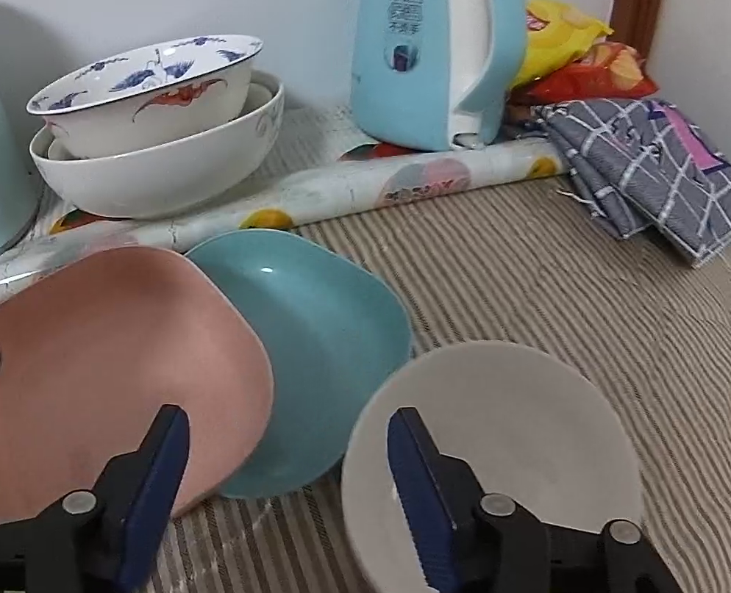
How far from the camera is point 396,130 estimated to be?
0.371 metres

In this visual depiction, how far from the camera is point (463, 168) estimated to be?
1.098 feet

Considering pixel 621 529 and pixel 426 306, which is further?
pixel 426 306

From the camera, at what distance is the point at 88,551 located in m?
0.059

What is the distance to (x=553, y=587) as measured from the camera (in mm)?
69

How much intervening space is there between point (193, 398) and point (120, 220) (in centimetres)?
17.2

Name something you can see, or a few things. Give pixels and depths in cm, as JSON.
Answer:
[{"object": "folded checked cloth", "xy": [654, 168], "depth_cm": 34.4}, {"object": "white bowl", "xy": [499, 448], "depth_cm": 19.0}, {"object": "pink plate", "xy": [110, 358], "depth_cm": 19.5}]

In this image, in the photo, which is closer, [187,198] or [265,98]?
[187,198]

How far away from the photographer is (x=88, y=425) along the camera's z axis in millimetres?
175

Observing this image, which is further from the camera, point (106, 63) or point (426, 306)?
point (106, 63)

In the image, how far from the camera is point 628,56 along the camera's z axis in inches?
15.07

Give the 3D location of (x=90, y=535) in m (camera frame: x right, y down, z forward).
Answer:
(-0.047, 0.044, 0.062)

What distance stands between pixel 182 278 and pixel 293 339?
6.9 cm

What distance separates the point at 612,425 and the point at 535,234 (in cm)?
19.6

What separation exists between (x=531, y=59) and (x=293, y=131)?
26.2 centimetres

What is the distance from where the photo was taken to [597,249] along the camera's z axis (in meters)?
0.330

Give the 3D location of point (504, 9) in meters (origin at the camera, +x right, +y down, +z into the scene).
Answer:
(0.100, -0.188, 0.248)

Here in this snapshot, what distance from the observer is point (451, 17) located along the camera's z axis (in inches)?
11.58
